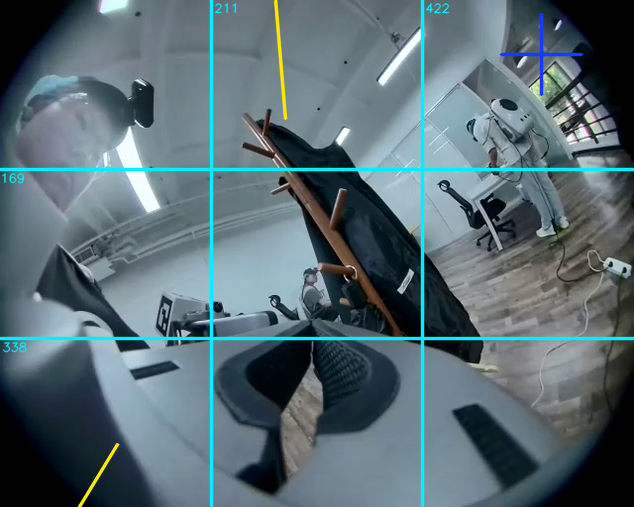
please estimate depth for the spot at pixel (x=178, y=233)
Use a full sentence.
From the look of it, the spot at pixel (x=178, y=233) is 6.8 ft from the camera.
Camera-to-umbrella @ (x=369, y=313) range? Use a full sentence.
From the viewpoint of this photo, the umbrella @ (x=369, y=313) is 0.9 ft away.
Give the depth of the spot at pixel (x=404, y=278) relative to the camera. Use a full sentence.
The spot at pixel (x=404, y=278) appears at a camera distance of 1.0 ft.
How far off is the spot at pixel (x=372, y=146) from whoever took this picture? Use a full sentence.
From the look of it, the spot at pixel (x=372, y=146) is 10.2 ft from the camera.
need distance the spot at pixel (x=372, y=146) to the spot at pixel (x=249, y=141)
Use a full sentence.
The spot at pixel (x=249, y=141) lies at a distance from the spot at pixel (x=372, y=146) of about 9.2 ft.
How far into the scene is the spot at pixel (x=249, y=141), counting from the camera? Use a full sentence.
Along the camera's viewing axis, the spot at pixel (x=249, y=141) is 7.7 ft out.
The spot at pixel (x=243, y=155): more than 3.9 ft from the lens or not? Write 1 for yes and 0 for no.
1
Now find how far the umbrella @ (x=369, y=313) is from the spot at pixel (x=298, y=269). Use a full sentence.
The Euclidean distance from the spot at pixel (x=298, y=269) to the umbrella @ (x=369, y=313) measures 10.1 ft.
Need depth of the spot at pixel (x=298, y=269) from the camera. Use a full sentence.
From the viewpoint of this photo, the spot at pixel (x=298, y=269) is 10.9 ft away.
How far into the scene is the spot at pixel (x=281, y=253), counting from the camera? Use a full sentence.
Looking through the camera, the spot at pixel (x=281, y=253) is about 10.8 ft away.
